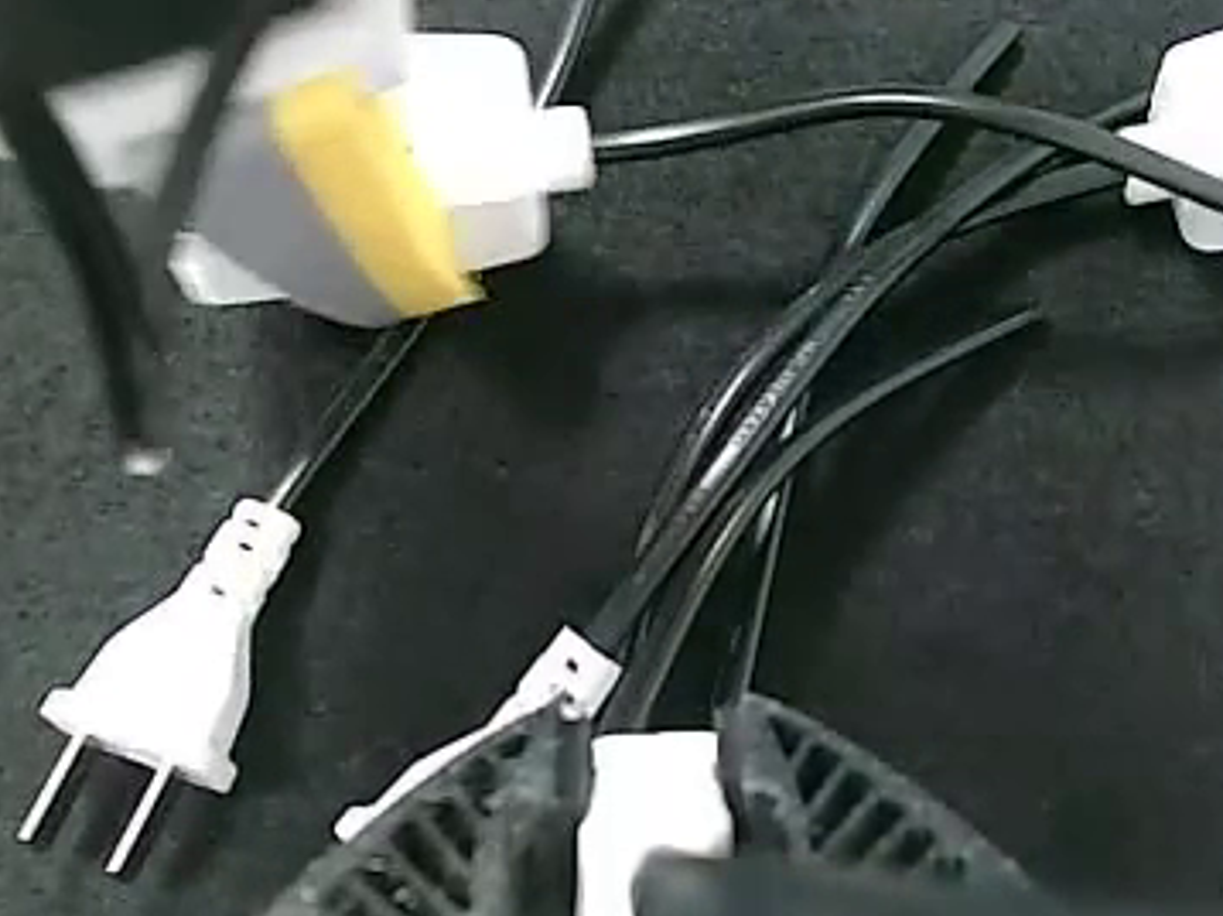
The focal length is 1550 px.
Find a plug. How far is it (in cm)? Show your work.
Pixel: (162, 692)
Edge pixels: (89, 662), (248, 704)
Apparent size = √((248 − 89)² + (704 − 662)²) = 164 px
Actual size ≈ 2.0 cm
Distance = focal length × actual size / apparent size = 1550 × 2.0 / 164 = 18.9 cm
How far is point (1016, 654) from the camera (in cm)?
20.7
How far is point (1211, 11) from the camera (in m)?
0.249
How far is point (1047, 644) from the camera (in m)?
0.208
